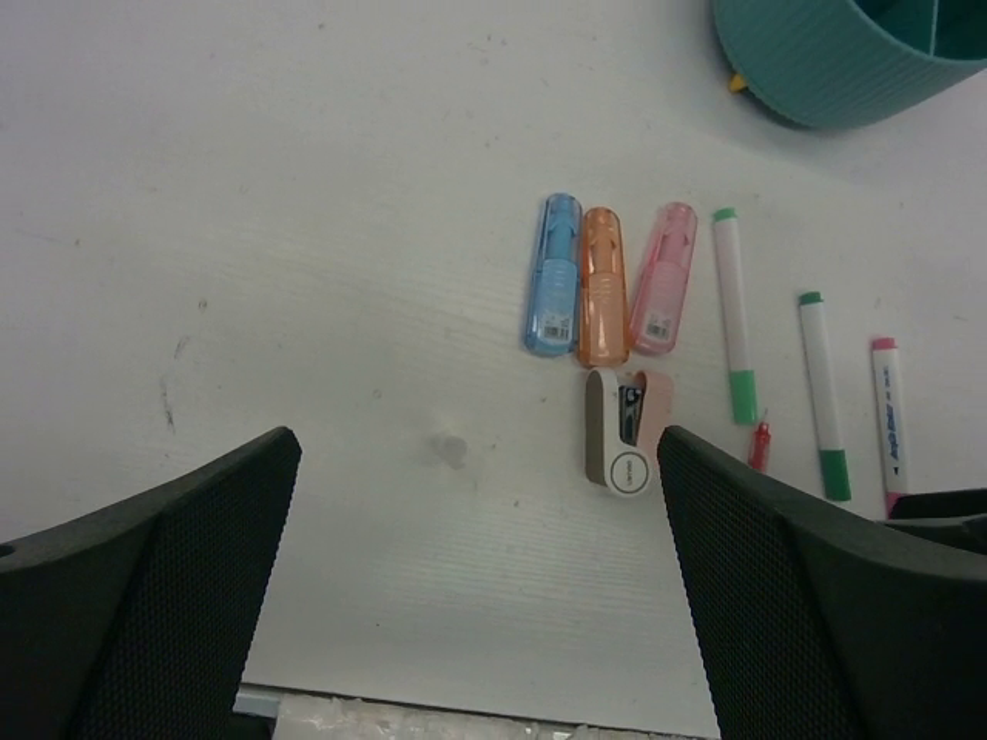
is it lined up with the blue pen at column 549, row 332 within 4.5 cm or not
no
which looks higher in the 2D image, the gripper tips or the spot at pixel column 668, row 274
the spot at pixel column 668, row 274
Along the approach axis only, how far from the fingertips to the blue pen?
roughly 13.9 cm
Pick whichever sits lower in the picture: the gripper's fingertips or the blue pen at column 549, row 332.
the gripper's fingertips
